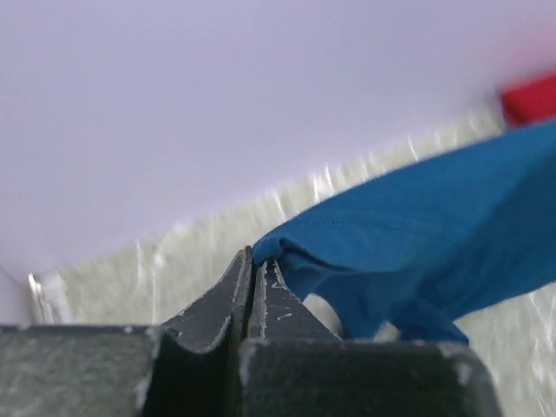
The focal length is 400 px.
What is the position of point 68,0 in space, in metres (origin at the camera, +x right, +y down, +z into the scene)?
(-0.181, -0.180, 0.344)

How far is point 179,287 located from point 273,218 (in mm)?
183

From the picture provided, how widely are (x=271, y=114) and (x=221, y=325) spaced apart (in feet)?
1.628

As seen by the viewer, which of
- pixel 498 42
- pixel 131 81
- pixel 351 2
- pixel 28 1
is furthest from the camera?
pixel 498 42

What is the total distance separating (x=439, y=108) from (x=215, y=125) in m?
0.428

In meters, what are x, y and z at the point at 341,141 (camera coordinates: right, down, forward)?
(0.105, -0.111, 0.668)

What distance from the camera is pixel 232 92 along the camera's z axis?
497 millimetres

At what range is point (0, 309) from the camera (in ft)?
1.522

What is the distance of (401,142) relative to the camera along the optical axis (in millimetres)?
752

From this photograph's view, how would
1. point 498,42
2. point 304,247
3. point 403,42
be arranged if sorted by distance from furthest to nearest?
point 498,42 > point 403,42 > point 304,247

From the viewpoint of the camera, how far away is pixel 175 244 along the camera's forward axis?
62.4cm

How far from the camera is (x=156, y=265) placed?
0.603 meters

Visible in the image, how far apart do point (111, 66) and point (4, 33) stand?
0.092 meters

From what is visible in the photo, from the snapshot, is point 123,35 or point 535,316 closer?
point 123,35

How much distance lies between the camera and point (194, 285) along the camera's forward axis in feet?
1.915

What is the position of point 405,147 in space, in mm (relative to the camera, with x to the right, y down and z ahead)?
(238, -114, 754)

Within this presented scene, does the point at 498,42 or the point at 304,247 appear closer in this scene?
the point at 304,247

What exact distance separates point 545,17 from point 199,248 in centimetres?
67.3

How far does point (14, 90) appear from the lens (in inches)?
14.94

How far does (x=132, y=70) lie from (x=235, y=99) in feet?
0.438

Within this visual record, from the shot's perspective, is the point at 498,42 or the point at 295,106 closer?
the point at 295,106

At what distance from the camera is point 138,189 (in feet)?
1.800

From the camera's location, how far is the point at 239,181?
24.82 inches
